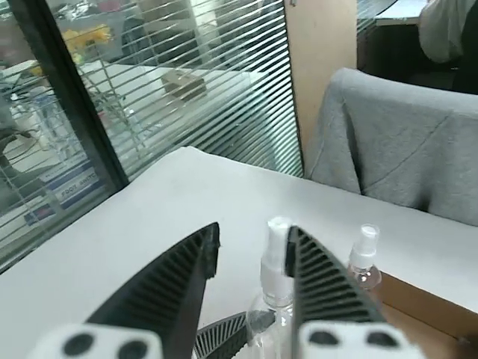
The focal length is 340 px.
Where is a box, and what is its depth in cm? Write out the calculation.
Position in the image: (429, 307)
Edge pixels: (417, 343), (438, 297)
Span in the image = √((438 − 417)² + (343 − 297)²) = 51 px
Actual span ≈ 5.5 cm
Depth = focal length × actual span / span in the image = 340 × 5.5 / 51 = 36.7 cm
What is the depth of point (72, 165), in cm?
75.5
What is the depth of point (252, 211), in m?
0.563
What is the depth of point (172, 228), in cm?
57.1
